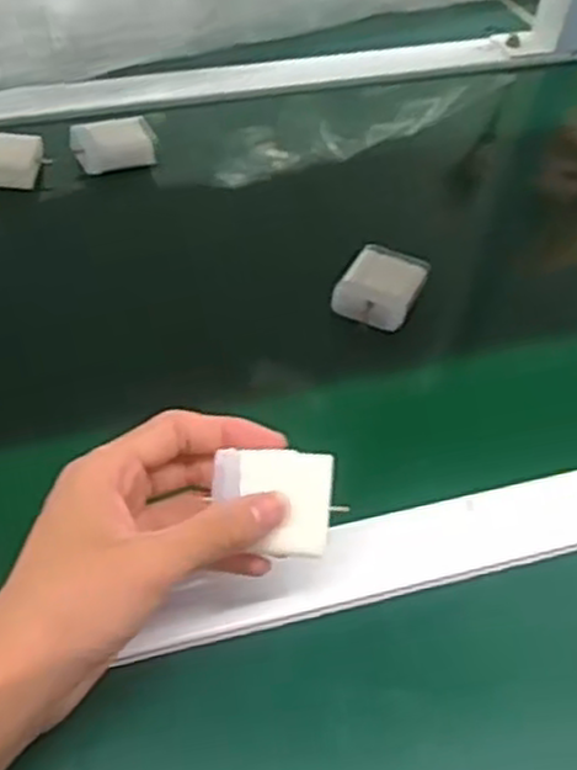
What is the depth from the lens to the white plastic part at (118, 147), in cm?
61.4
